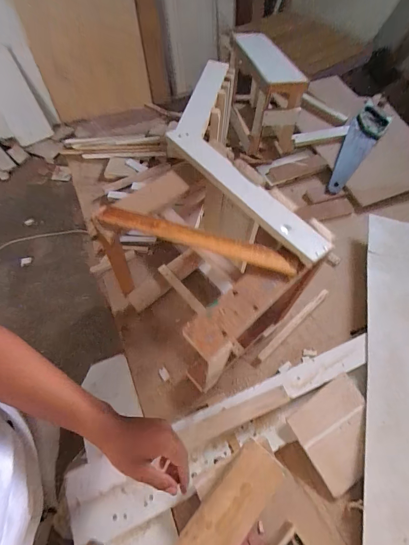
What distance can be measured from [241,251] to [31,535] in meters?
0.48

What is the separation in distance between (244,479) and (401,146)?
3.409 ft

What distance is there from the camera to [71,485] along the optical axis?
52.1 cm

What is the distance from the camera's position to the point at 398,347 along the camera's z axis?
27.54 inches

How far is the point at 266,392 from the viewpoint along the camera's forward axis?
1.961 ft

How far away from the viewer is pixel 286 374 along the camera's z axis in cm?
62.0

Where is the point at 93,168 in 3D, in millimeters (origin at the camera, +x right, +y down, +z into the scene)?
(-381, -356, 1030)

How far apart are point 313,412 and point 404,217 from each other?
654 millimetres

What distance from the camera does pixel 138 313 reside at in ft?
2.44

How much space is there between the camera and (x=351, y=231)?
846 millimetres

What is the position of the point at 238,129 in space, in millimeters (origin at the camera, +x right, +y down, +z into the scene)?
(118, -493, 1040)

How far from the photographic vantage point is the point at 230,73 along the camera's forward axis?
66.6 centimetres

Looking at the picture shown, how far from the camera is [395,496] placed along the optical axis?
20.71 inches

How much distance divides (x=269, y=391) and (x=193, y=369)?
161 mm

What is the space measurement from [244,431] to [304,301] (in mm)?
326

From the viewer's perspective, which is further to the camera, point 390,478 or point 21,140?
point 21,140

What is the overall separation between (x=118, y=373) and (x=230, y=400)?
9.88 inches

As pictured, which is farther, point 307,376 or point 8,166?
point 8,166

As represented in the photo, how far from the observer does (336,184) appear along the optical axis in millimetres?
924

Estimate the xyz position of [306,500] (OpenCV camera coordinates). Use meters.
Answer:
(0.181, 0.405, 0.534)

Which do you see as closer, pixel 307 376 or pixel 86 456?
pixel 86 456

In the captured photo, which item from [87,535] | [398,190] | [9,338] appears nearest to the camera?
[9,338]

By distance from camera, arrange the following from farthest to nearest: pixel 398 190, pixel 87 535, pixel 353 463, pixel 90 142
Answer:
pixel 90 142 > pixel 398 190 > pixel 353 463 > pixel 87 535
